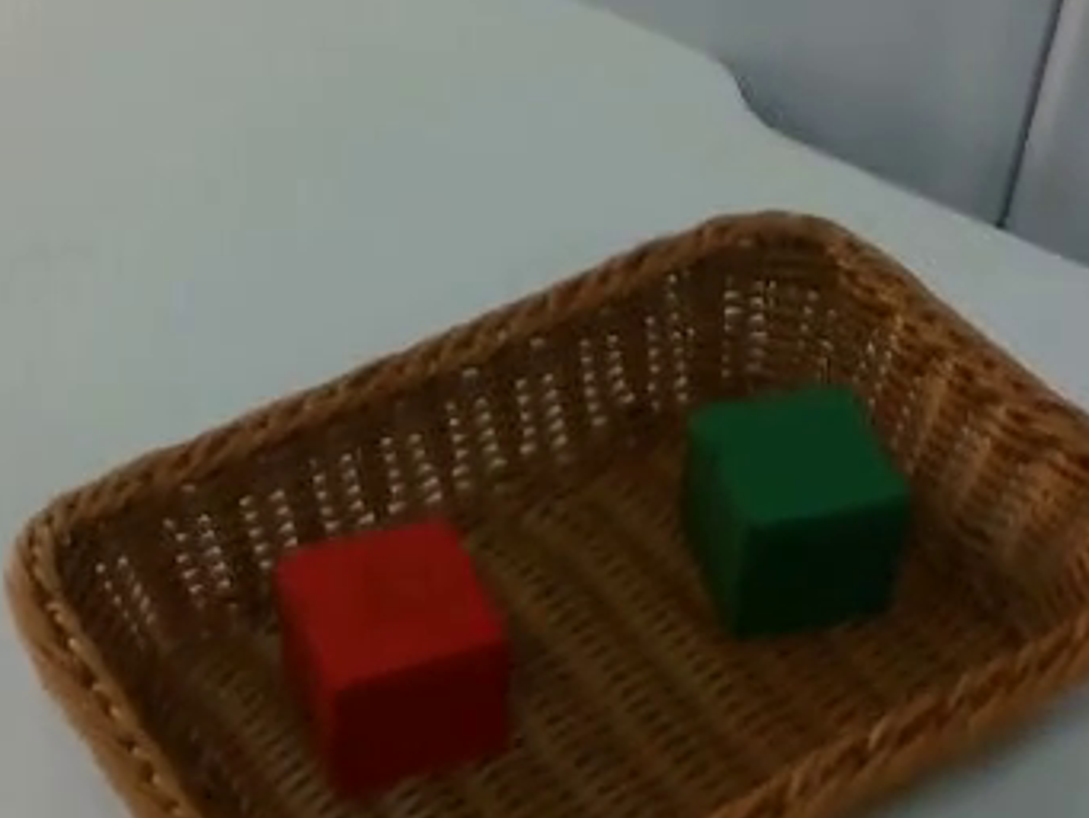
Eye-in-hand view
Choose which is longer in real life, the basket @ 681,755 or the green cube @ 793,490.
the basket
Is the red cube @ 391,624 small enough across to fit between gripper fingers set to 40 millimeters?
no
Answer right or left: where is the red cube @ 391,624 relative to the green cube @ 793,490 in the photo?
left
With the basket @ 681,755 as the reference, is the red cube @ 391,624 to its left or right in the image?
left
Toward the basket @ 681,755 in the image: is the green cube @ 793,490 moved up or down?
down
